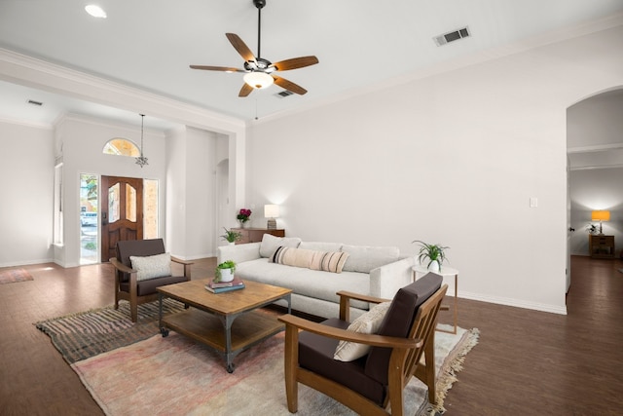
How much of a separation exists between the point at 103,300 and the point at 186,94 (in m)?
3.54

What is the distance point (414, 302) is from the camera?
1444mm

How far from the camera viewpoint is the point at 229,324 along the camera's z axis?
7.49 feet

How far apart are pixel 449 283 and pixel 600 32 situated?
11.2ft

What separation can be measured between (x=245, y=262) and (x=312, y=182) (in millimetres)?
2237

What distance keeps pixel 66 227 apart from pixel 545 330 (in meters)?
8.52

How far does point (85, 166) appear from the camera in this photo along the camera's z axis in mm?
6758

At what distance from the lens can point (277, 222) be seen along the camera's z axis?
21.1ft

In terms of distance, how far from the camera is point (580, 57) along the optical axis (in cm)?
342

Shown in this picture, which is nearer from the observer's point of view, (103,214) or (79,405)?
(79,405)

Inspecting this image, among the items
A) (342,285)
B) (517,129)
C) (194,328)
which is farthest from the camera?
(517,129)

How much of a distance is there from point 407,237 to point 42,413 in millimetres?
4267

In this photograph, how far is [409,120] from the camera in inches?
182

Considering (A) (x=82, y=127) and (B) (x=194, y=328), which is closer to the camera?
(B) (x=194, y=328)

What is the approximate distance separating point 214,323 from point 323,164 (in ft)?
12.0

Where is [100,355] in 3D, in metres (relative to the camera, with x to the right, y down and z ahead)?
(-1.80, 1.26, 2.53)

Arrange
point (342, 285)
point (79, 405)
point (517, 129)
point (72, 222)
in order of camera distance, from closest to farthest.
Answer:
point (79, 405)
point (342, 285)
point (517, 129)
point (72, 222)

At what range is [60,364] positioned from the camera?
2406 millimetres

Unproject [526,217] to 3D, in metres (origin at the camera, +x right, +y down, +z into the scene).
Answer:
(2.69, 0.12, 3.72)

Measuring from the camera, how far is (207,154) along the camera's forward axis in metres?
7.92

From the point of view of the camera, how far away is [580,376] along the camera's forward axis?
222 cm

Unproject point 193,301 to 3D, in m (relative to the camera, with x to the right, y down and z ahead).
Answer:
(-1.02, 0.81, 2.56)

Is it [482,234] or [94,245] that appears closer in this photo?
[482,234]
